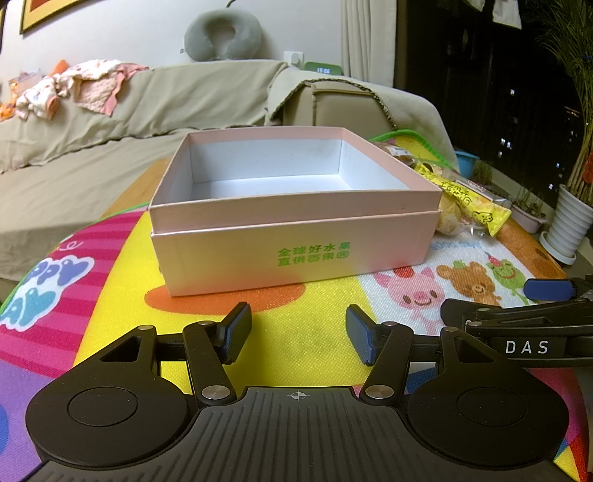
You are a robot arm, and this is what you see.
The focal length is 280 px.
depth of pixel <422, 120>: 45 cm.
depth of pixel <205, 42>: 85 cm.
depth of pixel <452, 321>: 15 cm.
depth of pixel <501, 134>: 195 cm.
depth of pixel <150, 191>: 33 cm.
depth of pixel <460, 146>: 245 cm.
